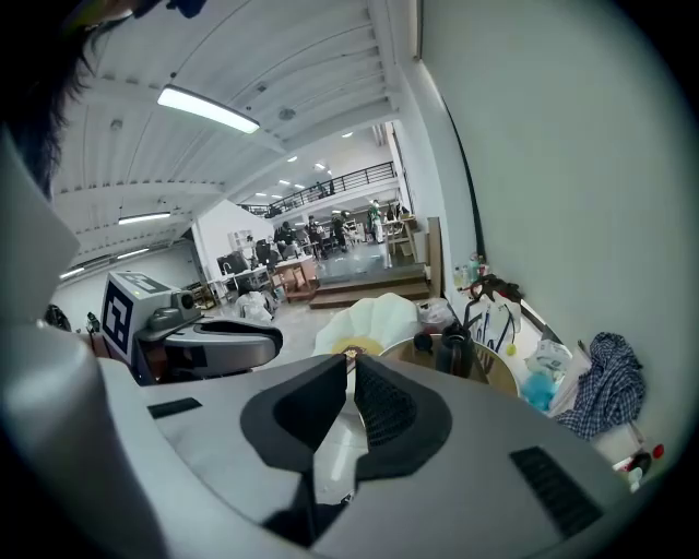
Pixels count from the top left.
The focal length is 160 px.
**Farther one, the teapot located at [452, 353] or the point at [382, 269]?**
point at [382, 269]

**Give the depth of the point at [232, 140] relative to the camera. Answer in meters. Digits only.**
1.718

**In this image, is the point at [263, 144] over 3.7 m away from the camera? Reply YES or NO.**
NO.

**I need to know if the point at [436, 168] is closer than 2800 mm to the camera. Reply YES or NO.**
YES.

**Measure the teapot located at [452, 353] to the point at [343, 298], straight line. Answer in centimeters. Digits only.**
209.4

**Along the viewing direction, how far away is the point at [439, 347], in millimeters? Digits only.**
518

